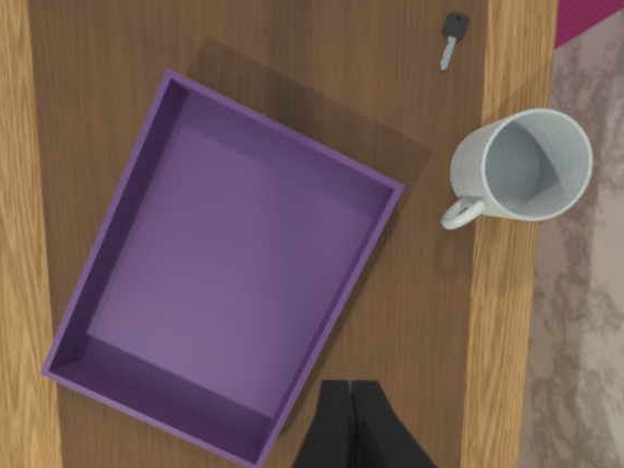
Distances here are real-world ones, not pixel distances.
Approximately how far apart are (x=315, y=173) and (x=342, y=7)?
16.1cm

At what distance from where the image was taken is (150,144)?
1.203ft

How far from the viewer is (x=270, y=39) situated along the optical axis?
380mm

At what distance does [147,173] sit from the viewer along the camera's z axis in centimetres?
38.9

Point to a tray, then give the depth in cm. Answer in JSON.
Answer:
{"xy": [217, 272], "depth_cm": 40.2}

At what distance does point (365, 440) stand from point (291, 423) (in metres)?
0.36

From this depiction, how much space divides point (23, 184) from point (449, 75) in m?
0.45

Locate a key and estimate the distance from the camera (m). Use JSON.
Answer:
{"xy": [452, 34], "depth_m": 0.373}

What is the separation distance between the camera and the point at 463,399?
0.42m

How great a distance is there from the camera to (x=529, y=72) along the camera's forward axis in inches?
14.97

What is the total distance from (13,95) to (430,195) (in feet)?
1.42

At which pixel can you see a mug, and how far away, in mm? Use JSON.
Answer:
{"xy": [520, 168], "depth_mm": 385}

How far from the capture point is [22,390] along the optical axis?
0.42 metres

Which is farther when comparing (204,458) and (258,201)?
(204,458)

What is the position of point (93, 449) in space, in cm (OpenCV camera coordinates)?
(-24.4, 24.1, 43.0)

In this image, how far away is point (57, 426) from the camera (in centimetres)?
42.9

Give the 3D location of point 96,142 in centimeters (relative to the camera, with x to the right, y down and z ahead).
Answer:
(-21.8, -9.2, 39.4)

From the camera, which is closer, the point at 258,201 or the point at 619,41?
the point at 258,201

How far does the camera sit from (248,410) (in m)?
0.42
